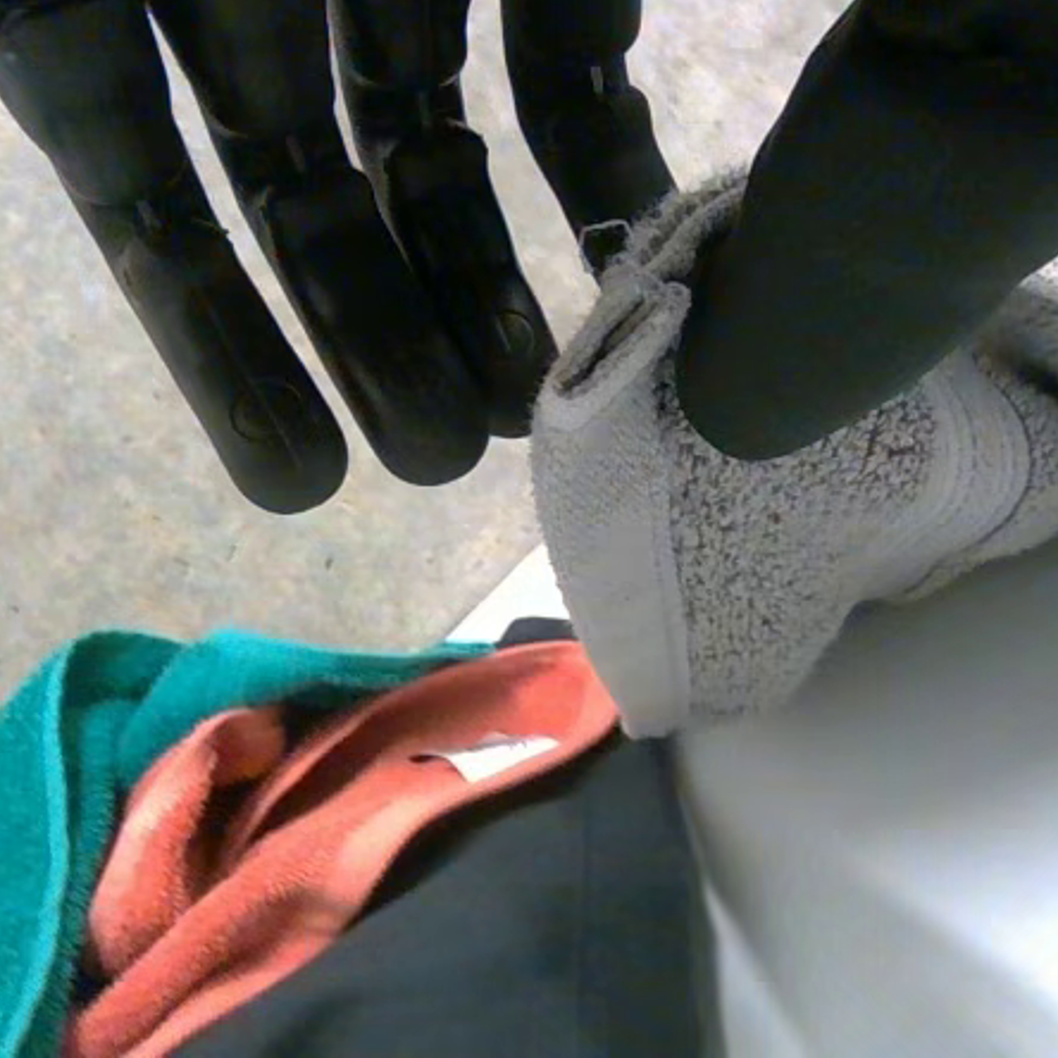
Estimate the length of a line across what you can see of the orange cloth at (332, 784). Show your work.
Physical span ~ 18.3 cm
Endpoints: (90, 967), (513, 648)
Apparent span = sqrt((513 - 90)**2 + (967 - 648)**2) = 530 px
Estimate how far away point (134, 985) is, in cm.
27.2
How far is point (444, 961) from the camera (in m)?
0.248
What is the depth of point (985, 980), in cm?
22.3
